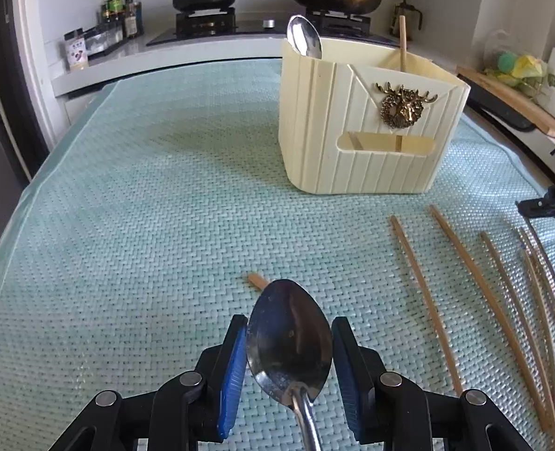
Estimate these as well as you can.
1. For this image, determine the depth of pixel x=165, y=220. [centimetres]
24.2 centimetres.
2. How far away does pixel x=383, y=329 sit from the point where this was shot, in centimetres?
The depth is 17.6 centimetres.
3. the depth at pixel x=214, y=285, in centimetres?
Its depth is about 19.7 centimetres.
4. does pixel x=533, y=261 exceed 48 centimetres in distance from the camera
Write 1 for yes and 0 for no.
0
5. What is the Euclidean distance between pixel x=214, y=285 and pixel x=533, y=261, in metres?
That's roughly 0.323 metres.
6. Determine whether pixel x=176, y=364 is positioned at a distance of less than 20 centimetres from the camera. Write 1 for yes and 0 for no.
1
